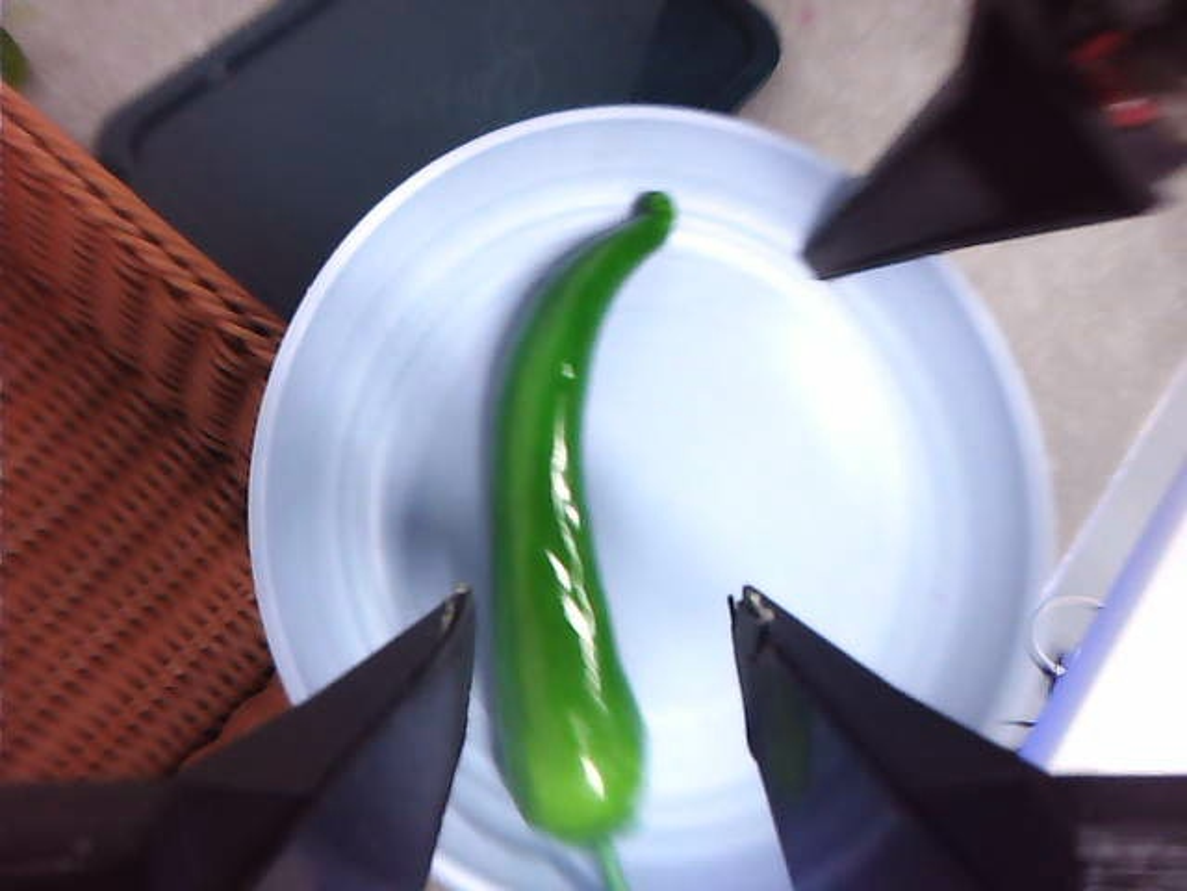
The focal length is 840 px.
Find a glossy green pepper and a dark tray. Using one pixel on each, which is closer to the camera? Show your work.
Glossy green pepper: at (570, 724), depth ≈ 20.1 cm
Dark tray: at (269, 143), depth ≈ 33.6 cm
Compare the depths: 20.1 < 33.6
Closer: glossy green pepper
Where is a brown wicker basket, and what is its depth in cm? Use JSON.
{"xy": [134, 351], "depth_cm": 28.9}
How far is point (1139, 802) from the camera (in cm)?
5.5
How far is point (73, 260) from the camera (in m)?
0.28
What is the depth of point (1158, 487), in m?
0.39
